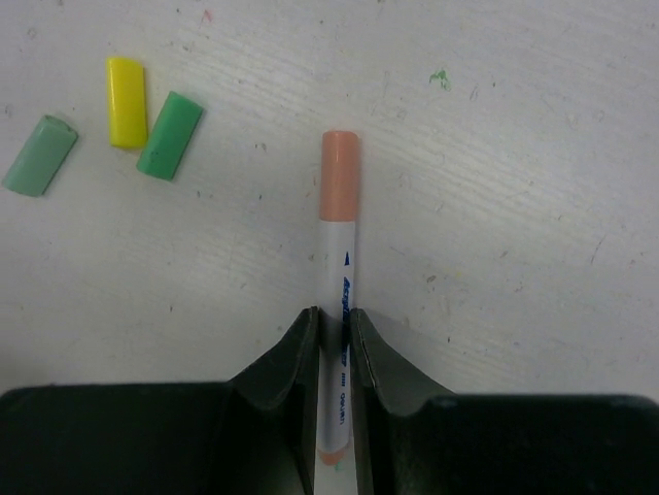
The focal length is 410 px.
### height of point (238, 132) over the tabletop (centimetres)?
approx. 0.0 cm

